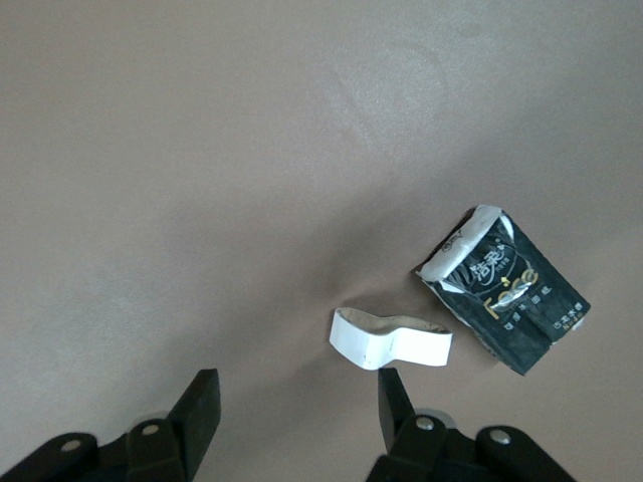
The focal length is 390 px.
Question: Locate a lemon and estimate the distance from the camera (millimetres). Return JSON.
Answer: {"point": null, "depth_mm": null}

Question: How far does the spot at pixel (322, 40) lie from the point of view of this shot? In millimetres, please. Return JSON.
Answer: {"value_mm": 197}

Question: How far is the spot at pixel (251, 371) from me, looking through this camera? In millimetres, please. Return JSON.
Answer: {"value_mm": 225}

Question: Point to a wrapper, then give the depth in millimetres. Return JSON.
Answer: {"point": [504, 291], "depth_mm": 187}

